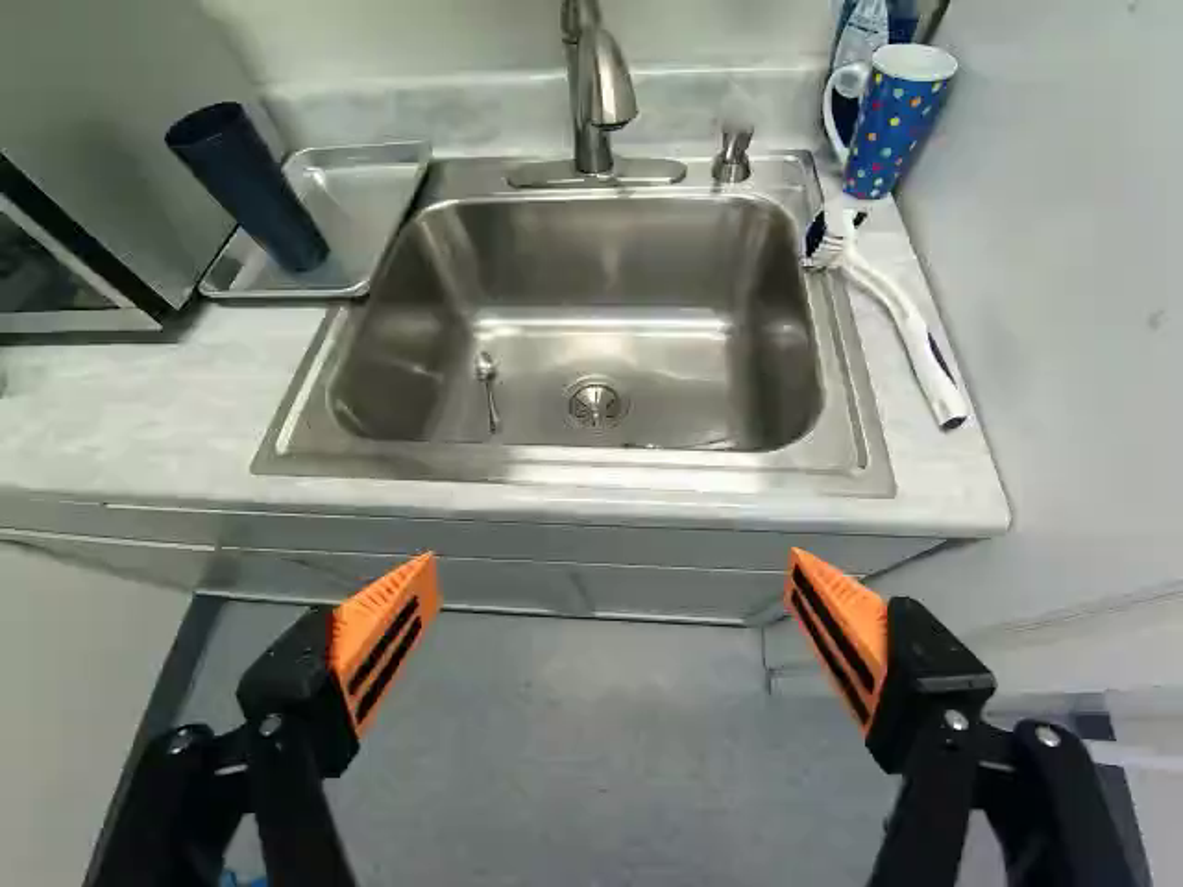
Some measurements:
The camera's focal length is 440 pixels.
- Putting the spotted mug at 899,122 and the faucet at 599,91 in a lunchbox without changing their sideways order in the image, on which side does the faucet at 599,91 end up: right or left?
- left
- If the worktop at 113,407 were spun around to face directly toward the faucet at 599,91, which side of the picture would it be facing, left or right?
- right
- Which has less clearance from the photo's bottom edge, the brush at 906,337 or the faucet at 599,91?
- the brush
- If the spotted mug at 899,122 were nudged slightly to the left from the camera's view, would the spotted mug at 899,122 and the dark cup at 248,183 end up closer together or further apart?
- closer together
